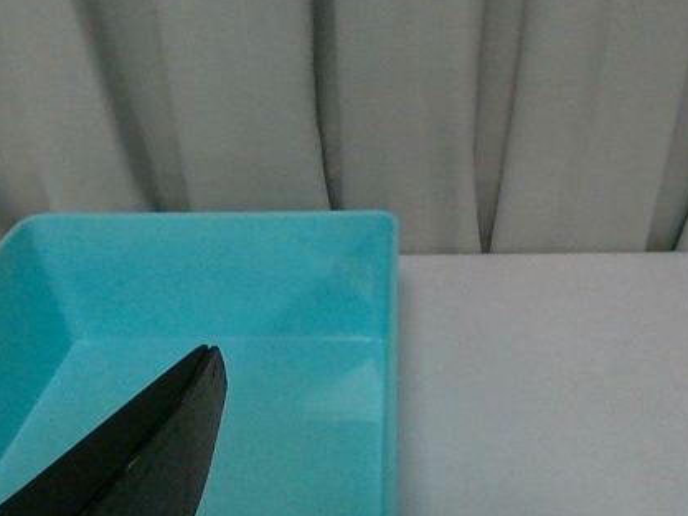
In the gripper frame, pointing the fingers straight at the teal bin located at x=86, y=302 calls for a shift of 23.7 centimetres to the left and 21.0 centimetres down.
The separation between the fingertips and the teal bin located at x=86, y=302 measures 42.4 centimetres.
